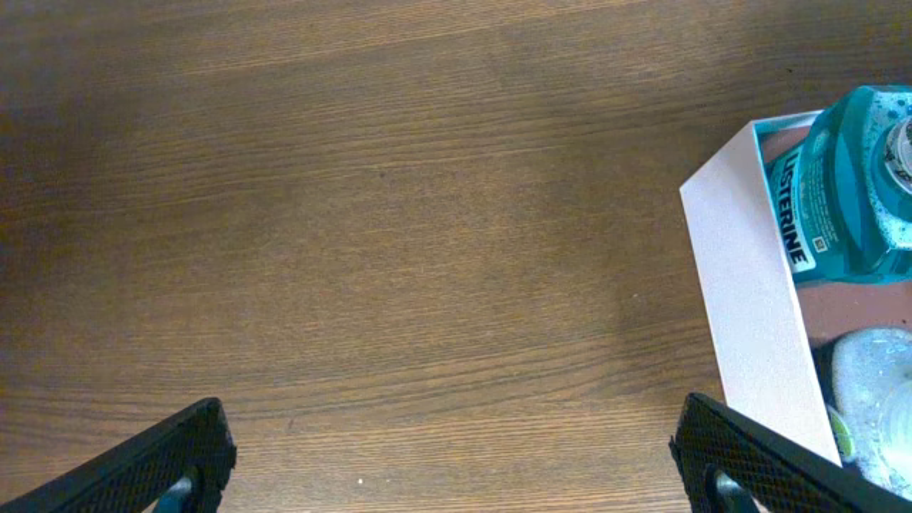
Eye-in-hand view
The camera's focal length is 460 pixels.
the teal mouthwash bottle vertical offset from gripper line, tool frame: 2.2cm up
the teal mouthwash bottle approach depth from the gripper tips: 10.2cm
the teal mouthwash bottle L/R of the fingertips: right
